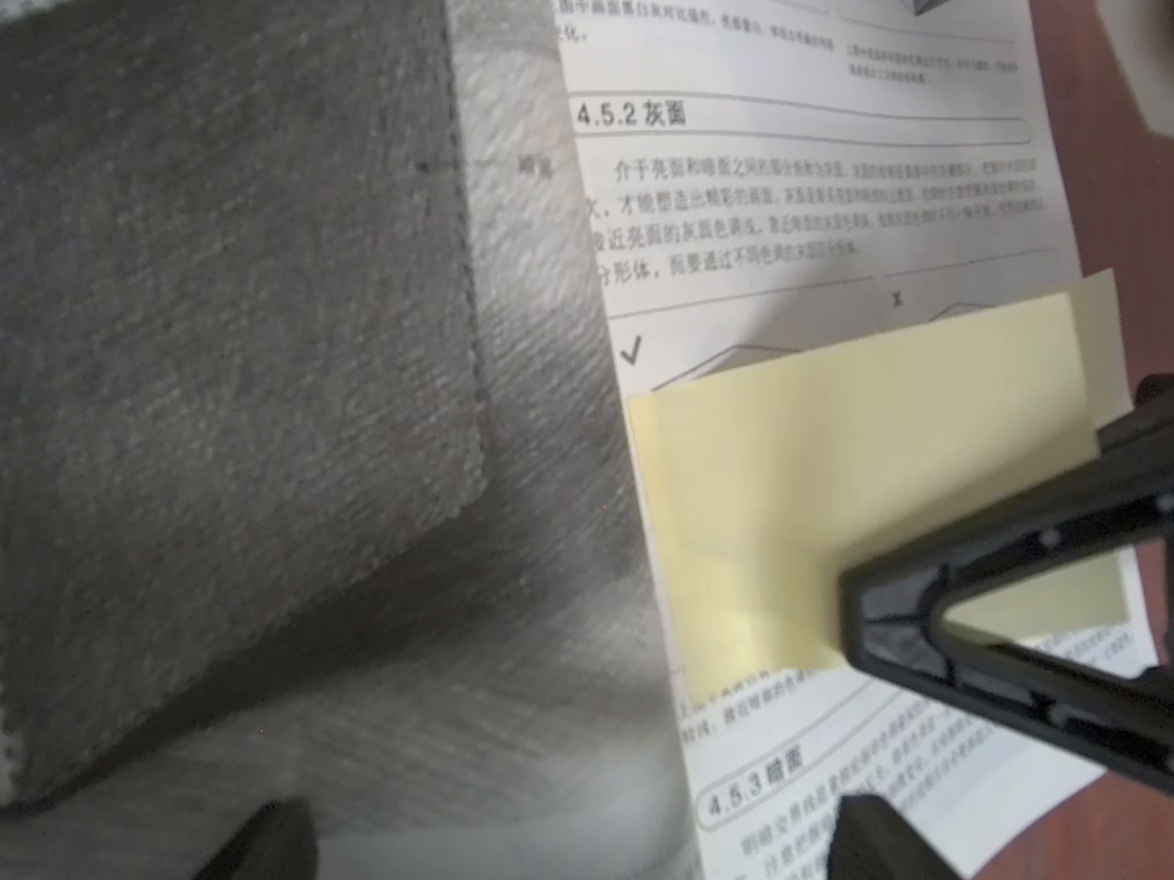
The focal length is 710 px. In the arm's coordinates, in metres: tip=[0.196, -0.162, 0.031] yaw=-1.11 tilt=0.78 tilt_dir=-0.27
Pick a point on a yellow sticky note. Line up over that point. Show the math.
Yellow sticky note: at (924, 404)
Where the gripper would land: (516, 762)
Gap right in the image: about 0.077 m
Gap up in the image: about 0.054 m
Image right, in the arm's axes = (cos(yaw), sin(yaw)) = (cos(-1.11), sin(-1.11)) = (0.445, -0.896)
Image up, in the arm's axes = (-sin(yaw), cos(yaw)) = (0.896, 0.445)
Move = gap right * image right + gap up * image up = 0.077 * (0.445, -0.896) + 0.054 * (0.896, 0.445) = (0.083, -0.045) m
Goal = tip + move = (0.196, -0.162) + (0.083, -0.045) = (0.279, -0.207) m
Distance to move = sqrt(0.083^2 + (-0.045)^2) = 0.094 m
Lined up to begin with (within 0.02 m)? 0.094 >= 0.02, so no
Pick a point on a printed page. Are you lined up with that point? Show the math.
Printed page: at (789, 1)
Where the gripper would land: (516, 762)
Gap right in the image: about 0.067 m
Gap up in the image: about 0.140 m
Image right, in the arm's axes = (cos(yaw), sin(yaw)) = (cos(-1.11), sin(-1.11)) = (0.445, -0.896)
Image up, in the arm's axes = (-sin(yaw), cos(yaw)) = (0.896, 0.445)
Move = gap right * image right + gap up * image up = 0.067 * (0.445, -0.896) + 0.140 * (0.896, 0.445) = (0.155, 0.002) m
Goal = tip + move = (0.196, -0.162) + (0.155, 0.002) = (0.351, -0.160) m
Distance to move = sqrt(0.155^2 + 0.002^2) = 0.155 m
Lined up (within 0.02 m)? 0.155 >= 0.02, so no
